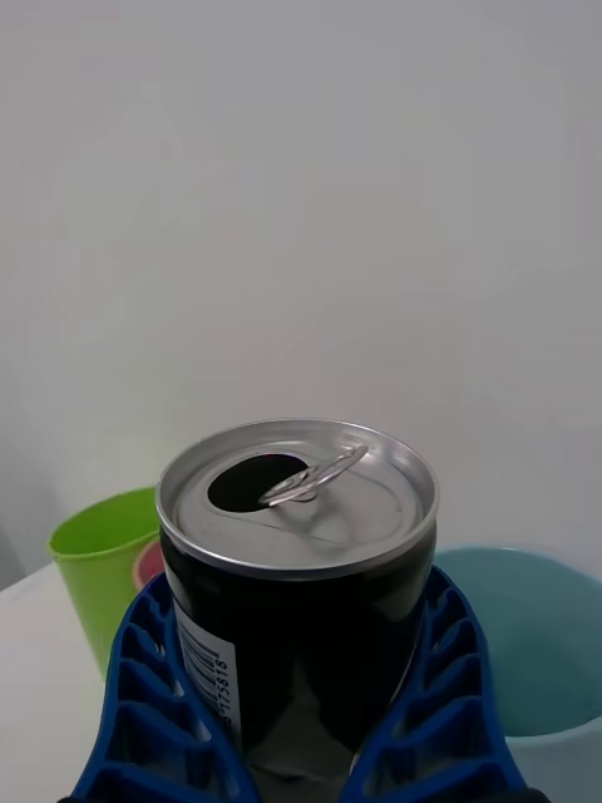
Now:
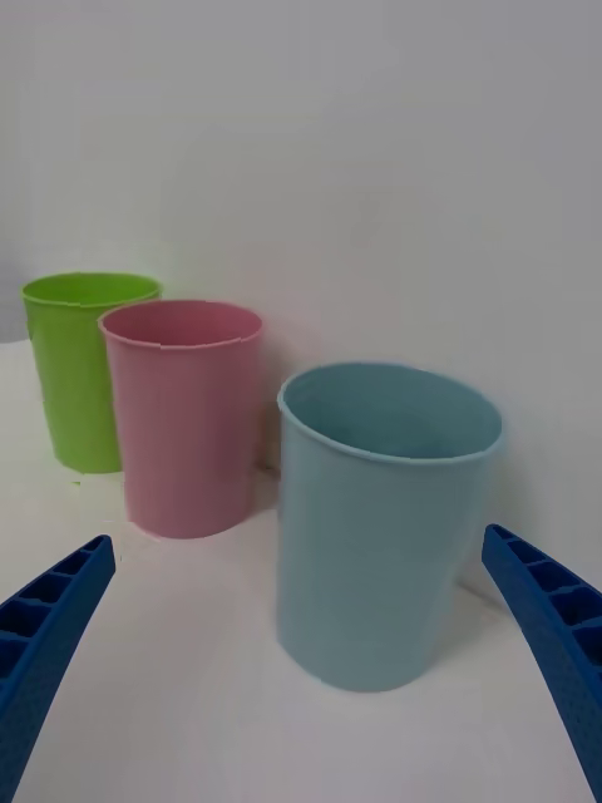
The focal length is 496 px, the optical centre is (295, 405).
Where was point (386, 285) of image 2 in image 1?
[432, 453]
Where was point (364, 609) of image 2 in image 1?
out of view
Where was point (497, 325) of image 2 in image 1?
[573, 477]
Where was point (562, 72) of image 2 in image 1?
[553, 222]
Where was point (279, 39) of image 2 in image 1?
[253, 248]
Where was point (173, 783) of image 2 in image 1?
out of view
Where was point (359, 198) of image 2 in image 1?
[376, 374]
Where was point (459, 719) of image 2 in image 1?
out of view
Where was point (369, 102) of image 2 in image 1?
[359, 285]
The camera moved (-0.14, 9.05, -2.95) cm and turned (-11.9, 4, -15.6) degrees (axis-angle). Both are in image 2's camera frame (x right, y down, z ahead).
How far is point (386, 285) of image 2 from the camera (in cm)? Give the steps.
Match in image 1: (432, 453)
Lens distortion: small
Corrected for the turn = (432, 453) rotated by (11.9, -4, 15.6) degrees = (391, 381)
Parallax in y = 381 - 285 = 96 px
Pixels from centre = 381 - 405 = -24 px
Depth = (focal length × move down - pixels from centre × move ahead) / parallax = (496 × 9.05 - (-24) × (-2.95)) / 96 = (4488.8 - 70.8) / 96 = 4418 / 96 = 46.0 cm
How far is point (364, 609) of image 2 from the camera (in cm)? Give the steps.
Match in image 1: out of view, so can't triangulate
Estimated depth ≈ 35.3 cm
